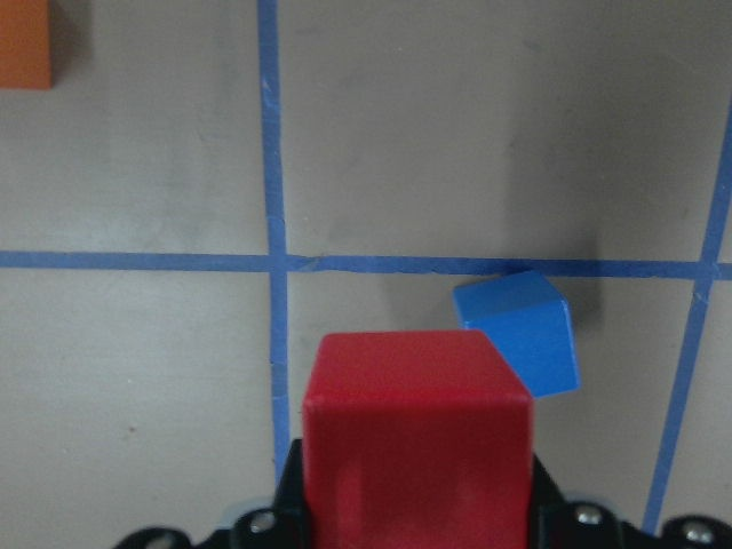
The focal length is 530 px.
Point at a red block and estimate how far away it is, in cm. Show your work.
Position in the image: (418, 416)
Edges: (303, 439), (530, 439)
Apparent size = 530 - 303 = 227 px
Real size ≈ 5.0 cm
Distance = focal length * real size / apparent size = 530 * 5.0 / 227 = 11.7 cm
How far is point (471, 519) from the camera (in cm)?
12.0
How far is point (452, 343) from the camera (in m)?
0.148
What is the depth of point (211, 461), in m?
0.337
